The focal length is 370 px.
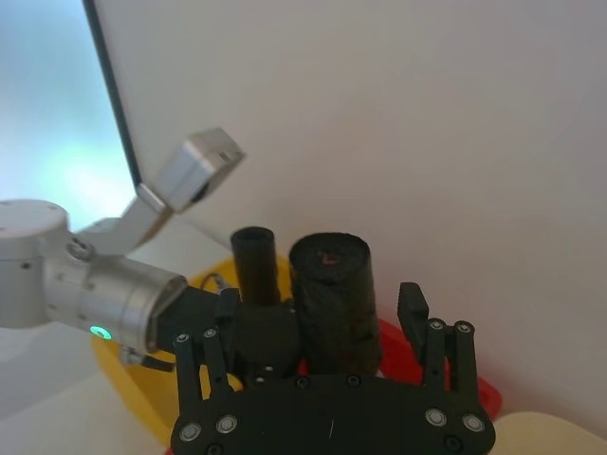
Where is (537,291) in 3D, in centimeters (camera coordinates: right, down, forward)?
(18.7, 5.2, 29.8)

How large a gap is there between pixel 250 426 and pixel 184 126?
0.618 m

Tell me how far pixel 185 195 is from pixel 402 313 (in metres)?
0.127

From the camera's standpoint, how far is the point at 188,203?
0.207 m

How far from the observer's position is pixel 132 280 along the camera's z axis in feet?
0.801

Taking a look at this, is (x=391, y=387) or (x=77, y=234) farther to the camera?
(x=77, y=234)

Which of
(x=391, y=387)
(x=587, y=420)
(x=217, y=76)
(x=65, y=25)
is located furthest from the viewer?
(x=65, y=25)

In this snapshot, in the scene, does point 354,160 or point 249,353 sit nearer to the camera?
point 249,353

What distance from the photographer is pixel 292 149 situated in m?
0.460

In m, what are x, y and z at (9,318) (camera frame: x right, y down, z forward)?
(-0.190, 0.059, 0.237)

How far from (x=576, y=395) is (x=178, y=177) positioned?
0.353 metres

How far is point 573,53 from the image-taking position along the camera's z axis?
0.771 ft

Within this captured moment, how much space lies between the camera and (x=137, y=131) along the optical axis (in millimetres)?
816

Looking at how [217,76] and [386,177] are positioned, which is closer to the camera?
[386,177]

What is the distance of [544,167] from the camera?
0.862 ft

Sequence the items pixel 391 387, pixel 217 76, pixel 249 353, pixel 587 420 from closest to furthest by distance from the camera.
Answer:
pixel 391 387, pixel 249 353, pixel 587 420, pixel 217 76

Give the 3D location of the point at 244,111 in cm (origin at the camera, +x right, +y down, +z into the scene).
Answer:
(-8.2, -15.6, 50.0)

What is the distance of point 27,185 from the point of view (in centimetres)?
70.5

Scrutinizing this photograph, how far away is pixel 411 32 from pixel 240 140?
291 mm

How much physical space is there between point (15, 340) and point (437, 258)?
52.7 cm

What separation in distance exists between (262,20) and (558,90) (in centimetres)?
30.9

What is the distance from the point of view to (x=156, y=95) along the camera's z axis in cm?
67.3

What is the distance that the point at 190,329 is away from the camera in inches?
9.31
